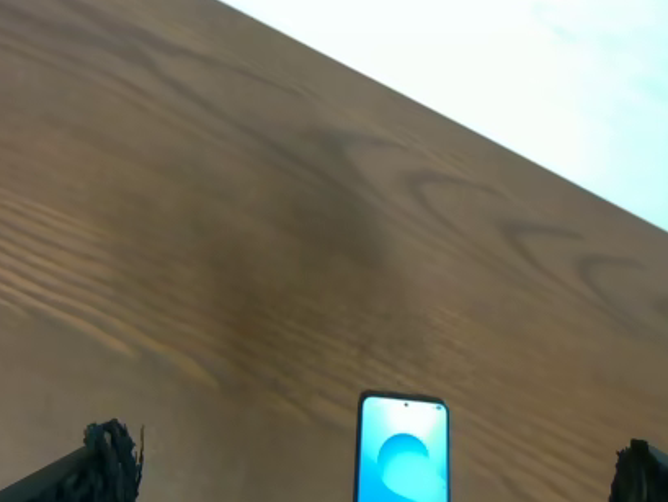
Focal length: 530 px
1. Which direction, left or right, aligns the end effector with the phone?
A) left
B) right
B
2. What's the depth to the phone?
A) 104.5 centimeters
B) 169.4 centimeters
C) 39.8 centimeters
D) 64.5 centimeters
C
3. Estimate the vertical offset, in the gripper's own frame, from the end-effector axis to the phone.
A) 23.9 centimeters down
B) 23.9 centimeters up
A
